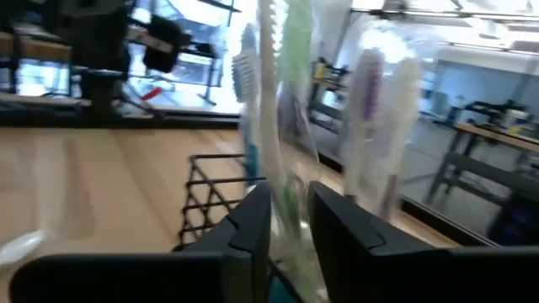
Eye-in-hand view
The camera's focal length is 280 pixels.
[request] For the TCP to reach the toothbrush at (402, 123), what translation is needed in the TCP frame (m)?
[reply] right 0.050 m, then up 0.024 m, then forward 0.023 m
